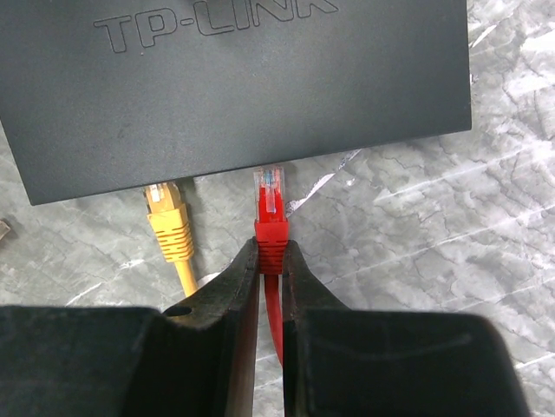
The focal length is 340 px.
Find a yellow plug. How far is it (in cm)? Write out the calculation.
Location: (168, 219)
Endpoints: (159, 243), (191, 236)
Size in the image = sqrt((191 - 159)**2 + (243 - 236)**2) = 33 px
Physical size ~ 1.3 cm
Distance from the camera = focal length * physical size / size in the image = 340 * 1.3 / 33 = 13.4 cm
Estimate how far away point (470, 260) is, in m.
0.154
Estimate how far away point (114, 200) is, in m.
0.147
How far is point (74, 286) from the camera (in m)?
0.157
